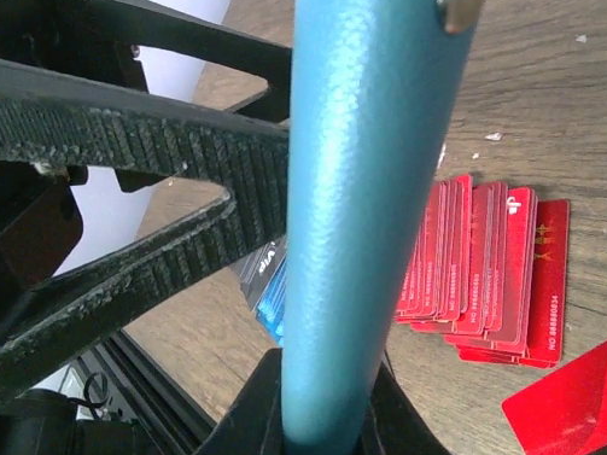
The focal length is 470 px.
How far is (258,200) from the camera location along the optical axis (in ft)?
0.264

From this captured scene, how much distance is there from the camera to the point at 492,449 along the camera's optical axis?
24.2 centimetres

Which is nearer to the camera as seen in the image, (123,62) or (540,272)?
(123,62)

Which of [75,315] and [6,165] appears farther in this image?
[6,165]

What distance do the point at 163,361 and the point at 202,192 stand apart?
0.202m

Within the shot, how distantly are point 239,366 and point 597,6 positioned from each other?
0.376 metres

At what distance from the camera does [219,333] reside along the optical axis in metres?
0.462

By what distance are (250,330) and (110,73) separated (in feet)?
1.043

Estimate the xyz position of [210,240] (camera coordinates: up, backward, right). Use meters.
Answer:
(-0.002, -0.082, -0.016)

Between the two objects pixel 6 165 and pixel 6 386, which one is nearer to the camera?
pixel 6 386

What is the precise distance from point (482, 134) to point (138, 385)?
18.00 inches

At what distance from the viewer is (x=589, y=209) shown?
0.241 metres

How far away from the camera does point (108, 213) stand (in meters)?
0.737

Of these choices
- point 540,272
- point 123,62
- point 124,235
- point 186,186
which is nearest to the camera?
point 123,62

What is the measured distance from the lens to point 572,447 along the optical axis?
216mm

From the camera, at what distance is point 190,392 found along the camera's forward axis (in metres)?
0.467

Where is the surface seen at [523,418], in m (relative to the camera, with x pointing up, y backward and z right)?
(-0.095, -0.235, 0.109)

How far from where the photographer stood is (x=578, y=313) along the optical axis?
23.1 cm

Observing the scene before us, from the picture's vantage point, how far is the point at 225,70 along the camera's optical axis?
2.172ft

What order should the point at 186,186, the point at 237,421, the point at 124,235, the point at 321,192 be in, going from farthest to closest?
the point at 124,235 > the point at 186,186 > the point at 237,421 > the point at 321,192

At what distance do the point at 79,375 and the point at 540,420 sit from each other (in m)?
0.640

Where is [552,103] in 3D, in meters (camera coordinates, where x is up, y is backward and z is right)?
(0.074, -0.274, 0.149)

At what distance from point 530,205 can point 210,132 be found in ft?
0.747
